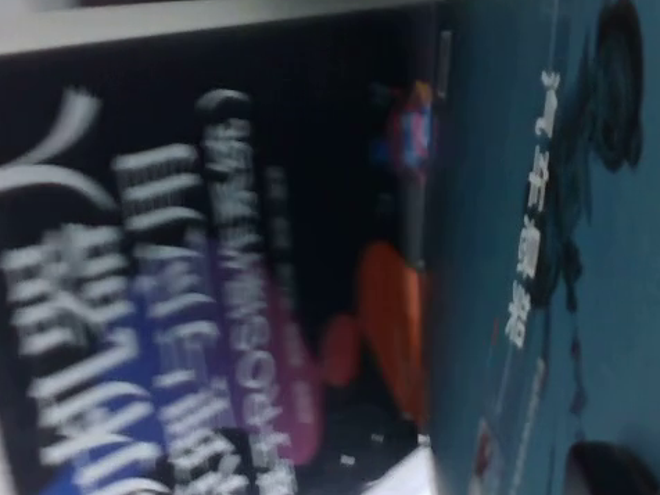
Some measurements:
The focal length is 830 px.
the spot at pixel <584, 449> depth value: 10.6cm
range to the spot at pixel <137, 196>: 21.7cm
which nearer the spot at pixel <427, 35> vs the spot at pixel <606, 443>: The spot at pixel <606, 443>
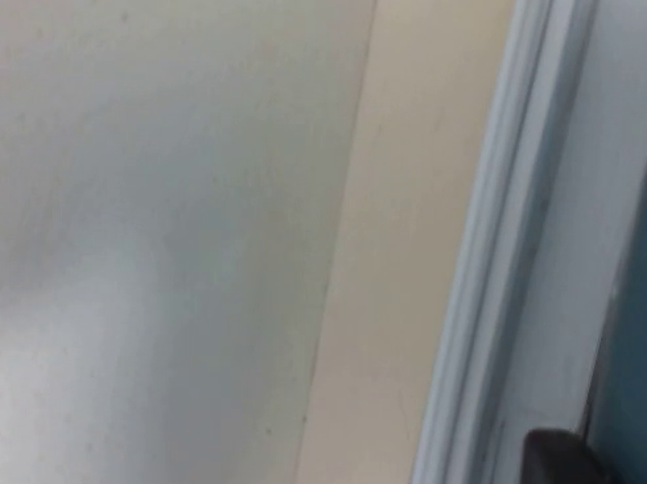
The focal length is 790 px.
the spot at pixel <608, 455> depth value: 9.8cm
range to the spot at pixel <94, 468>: 11.1cm
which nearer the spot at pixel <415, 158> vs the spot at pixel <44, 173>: The spot at pixel <44, 173>
